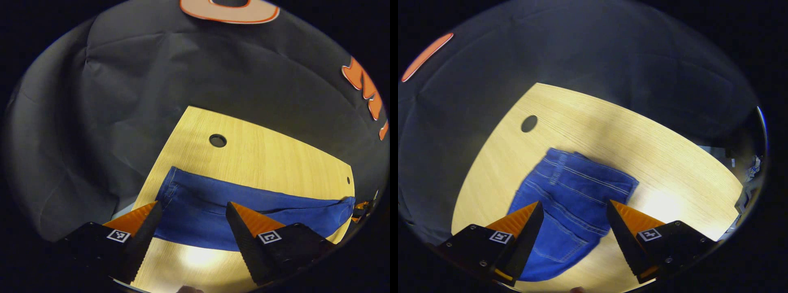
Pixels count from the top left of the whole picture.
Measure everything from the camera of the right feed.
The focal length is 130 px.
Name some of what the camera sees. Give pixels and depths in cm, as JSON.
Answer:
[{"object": "jeans", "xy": [570, 194], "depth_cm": 19.4}]

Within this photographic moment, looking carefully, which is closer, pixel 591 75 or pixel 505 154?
pixel 505 154

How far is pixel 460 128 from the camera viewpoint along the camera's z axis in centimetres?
21.2

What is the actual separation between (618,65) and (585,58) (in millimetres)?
130

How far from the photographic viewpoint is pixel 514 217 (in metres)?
0.085

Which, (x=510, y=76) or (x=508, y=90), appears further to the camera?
(x=508, y=90)

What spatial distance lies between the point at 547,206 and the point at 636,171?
0.162 m

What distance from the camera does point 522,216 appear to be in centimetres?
9.0

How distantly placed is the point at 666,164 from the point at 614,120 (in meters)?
0.130

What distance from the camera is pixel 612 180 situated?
0.190 m

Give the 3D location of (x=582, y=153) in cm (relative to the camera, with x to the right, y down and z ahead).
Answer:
(-1.8, 1.4, 22.8)

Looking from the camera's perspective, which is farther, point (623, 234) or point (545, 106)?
point (545, 106)

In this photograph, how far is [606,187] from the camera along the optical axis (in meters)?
0.187

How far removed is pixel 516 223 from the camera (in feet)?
0.251

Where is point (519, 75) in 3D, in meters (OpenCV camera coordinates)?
(-0.206, -0.246, 0.292)

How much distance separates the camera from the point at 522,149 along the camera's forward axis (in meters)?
0.270

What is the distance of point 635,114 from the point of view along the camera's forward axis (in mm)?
236

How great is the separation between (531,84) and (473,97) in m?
0.208
